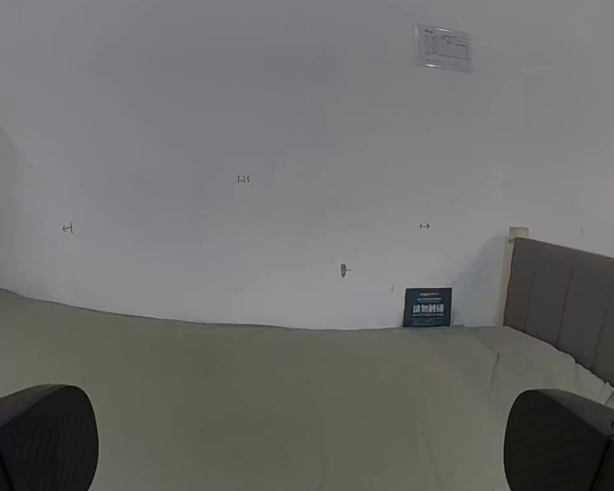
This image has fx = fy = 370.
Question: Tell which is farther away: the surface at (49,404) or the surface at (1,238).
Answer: the surface at (1,238)

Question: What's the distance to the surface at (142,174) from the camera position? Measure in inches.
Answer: 44.3 in

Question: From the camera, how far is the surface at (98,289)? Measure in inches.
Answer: 46.1 in

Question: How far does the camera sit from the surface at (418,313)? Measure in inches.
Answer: 48.9 in

